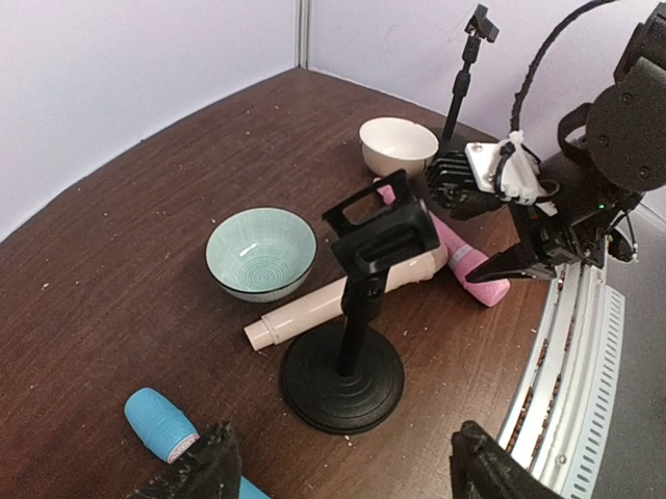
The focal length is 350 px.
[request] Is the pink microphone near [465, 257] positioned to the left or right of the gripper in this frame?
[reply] right
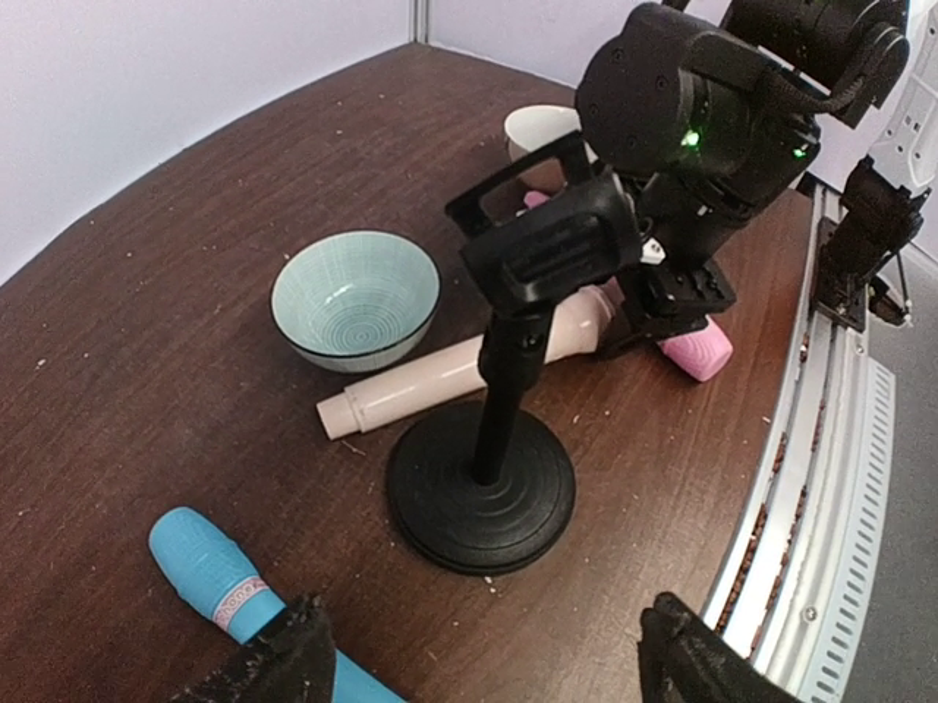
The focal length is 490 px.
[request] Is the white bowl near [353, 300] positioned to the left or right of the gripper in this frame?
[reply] left
